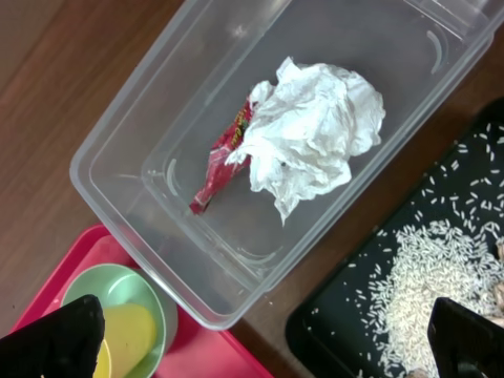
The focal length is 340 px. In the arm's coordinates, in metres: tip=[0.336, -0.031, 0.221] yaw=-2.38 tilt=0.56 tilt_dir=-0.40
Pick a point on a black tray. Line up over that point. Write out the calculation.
Black tray: at (328, 336)
Going straight down, the gripper lands at: (327, 244)
Offset right in the image ≈ 0.001 m
Offset up in the image ≈ -0.083 m
Image right, in the arm's axes = (cos(yaw), sin(yaw)) = (cos(-2.38), sin(-2.38)) = (-0.724, -0.690)
Image up, in the arm's axes = (-sin(yaw), cos(yaw)) = (0.690, -0.724)
Move = offset right * image right + offset up * image up = 0.001 * (-0.724, -0.690) + (-0.083) * (0.690, -0.724) = (-0.058, 0.059) m
New position = tip + move = (0.336, -0.031) + (-0.058, 0.059) = (0.278, 0.028) m
Length of the move = sqrt((-0.058)^2 + 0.059^2) = 0.083 m
Lined up already (within 0.02 m)? 0.083 >= 0.02, so no
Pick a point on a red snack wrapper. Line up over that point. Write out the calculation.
Red snack wrapper: at (221, 172)
Going straight down, the gripper lands at: (327, 244)
Offset right in the image ≈ -0.098 m
Offset up in the image ≈ 0.068 m
Image right, in the arm's axes = (cos(yaw), sin(yaw)) = (cos(-2.38), sin(-2.38)) = (-0.724, -0.690)
Image up, in the arm's axes = (-sin(yaw), cos(yaw)) = (0.690, -0.724)
Move = offset right * image right + offset up * image up = -0.098 * (-0.724, -0.690) + 0.068 * (0.690, -0.724) = (0.118, 0.018) m
New position = tip + move = (0.336, -0.031) + (0.118, 0.018) = (0.454, -0.013) m
Length of the move = sqrt(0.118^2 + 0.018^2) = 0.119 m
Lined up already (within 0.02 m)? 0.119 >= 0.02, so no
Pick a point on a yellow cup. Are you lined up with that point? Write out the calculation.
Yellow cup: at (129, 340)
Going straight down, the gripper lands at: (327, 244)
Offset right in the image ≈ -0.167 m
Offset up in the image ≈ -0.082 m
Image right, in the arm's axes = (cos(yaw), sin(yaw)) = (cos(-2.38), sin(-2.38)) = (-0.724, -0.690)
Image up, in the arm's axes = (-sin(yaw), cos(yaw)) = (0.690, -0.724)
Move = offset right * image right + offset up * image up = -0.167 * (-0.724, -0.690) + (-0.082) * (0.690, -0.724) = (0.064, 0.175) m
New position = tip + move = (0.336, -0.031) + (0.064, 0.175) = (0.400, 0.144) m
Length of the move = sqrt(0.064^2 + 0.175^2) = 0.186 m
Lined up (within 0.02 m)? 0.186 >= 0.02, so no
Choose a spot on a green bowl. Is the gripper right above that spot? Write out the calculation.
Green bowl: at (111, 281)
Going straight down, the gripper lands at: (327, 244)
Offset right in the image ≈ -0.212 m
Offset up in the image ≈ -0.040 m
Image right, in the arm's axes = (cos(yaw), sin(yaw)) = (cos(-2.38), sin(-2.38)) = (-0.724, -0.690)
Image up, in the arm's axes = (-sin(yaw), cos(yaw)) = (0.690, -0.724)
Move = offset right * image right + offset up * image up = -0.212 * (-0.724, -0.690) + (-0.040) * (0.690, -0.724) = (0.126, 0.175) m
New position = tip + move = (0.336, -0.031) + (0.126, 0.175) = (0.462, 0.144) m
Length of the move = sqrt(0.126^2 + 0.175^2) = 0.216 m
Lined up (within 0.02 m)? 0.216 >= 0.02, so no
